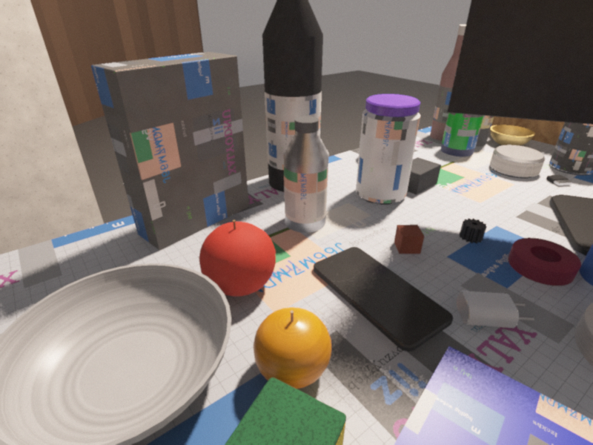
The estimated depth of the jar located at <387, 147> from the camera is fifty-one centimetres.
The estimated depth of the point at <196, 284> from the camera is thirty-six centimetres.
The estimated depth of the box located at <422, 175> from the camera is fifty-eight centimetres.
The estimated depth of the gear located at <472, 231> from the camera is forty-seven centimetres.
The estimated depth of the point at <306, 43> from the camera is forty-nine centimetres.
The estimated depth of the block located at <408, 239> from the camera is forty-five centimetres.
The additional distance from the camera to the point at <474, 1>, beyond the point at <488, 327>, is seven centimetres.
